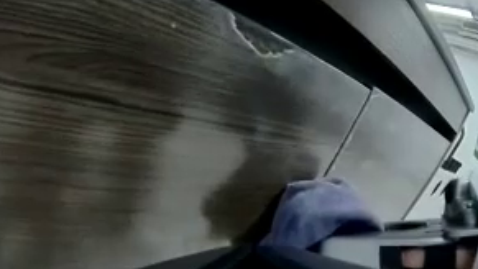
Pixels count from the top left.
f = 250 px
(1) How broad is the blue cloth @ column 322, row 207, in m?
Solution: About 0.045 metres.
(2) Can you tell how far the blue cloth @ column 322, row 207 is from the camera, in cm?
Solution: About 17.0 centimetres.
